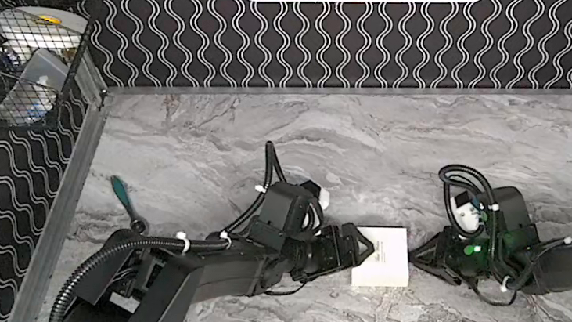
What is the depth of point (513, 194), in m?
0.81
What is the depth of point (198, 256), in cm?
58.8
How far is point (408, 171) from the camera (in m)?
1.09
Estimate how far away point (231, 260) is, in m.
0.64
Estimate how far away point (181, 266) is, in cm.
52.1
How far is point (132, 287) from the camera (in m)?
0.55
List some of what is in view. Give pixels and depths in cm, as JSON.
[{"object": "black wire mesh basket", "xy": [15, 48], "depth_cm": 84.0}]
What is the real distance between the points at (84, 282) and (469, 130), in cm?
82.9
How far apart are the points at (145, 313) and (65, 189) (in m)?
0.74
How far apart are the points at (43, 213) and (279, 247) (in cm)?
56.9
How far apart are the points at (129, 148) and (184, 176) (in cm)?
13.9
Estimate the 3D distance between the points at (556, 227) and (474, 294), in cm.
20.4
